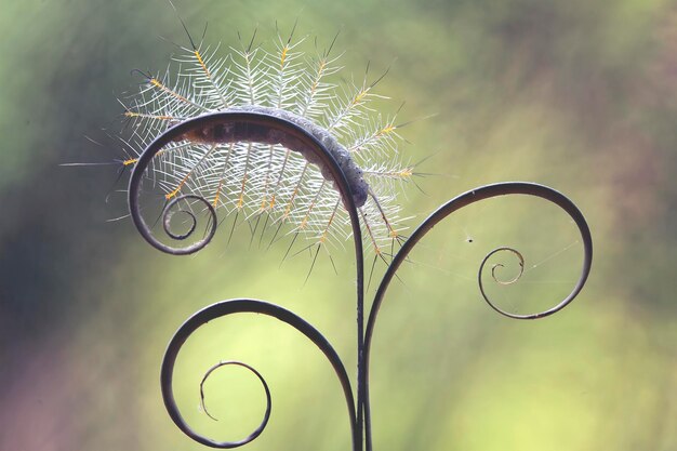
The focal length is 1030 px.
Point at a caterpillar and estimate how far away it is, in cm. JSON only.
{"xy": [265, 153], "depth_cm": 12.6}
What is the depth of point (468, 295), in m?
0.172
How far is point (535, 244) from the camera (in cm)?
17.2
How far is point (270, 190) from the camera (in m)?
0.129
